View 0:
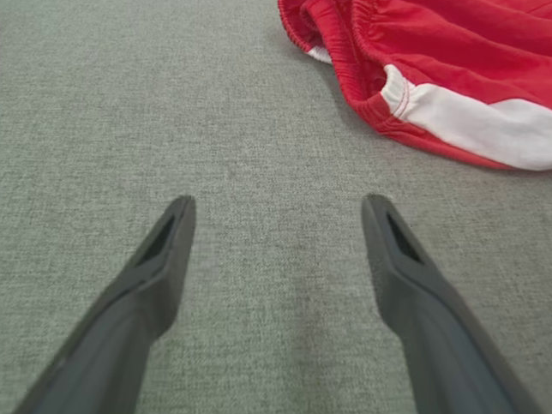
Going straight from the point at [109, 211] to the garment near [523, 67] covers 232 millimeters.
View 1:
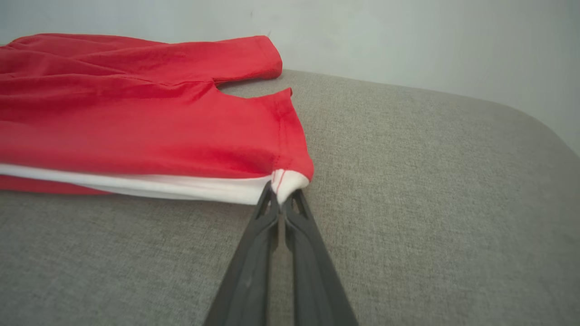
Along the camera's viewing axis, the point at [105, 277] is 111 millimeters out.
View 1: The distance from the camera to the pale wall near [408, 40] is 373 millimeters.
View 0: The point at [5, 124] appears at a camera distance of 192 millimeters.
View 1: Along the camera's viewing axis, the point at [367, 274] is 117 millimeters out.
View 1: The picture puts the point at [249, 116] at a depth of 197 millimeters.
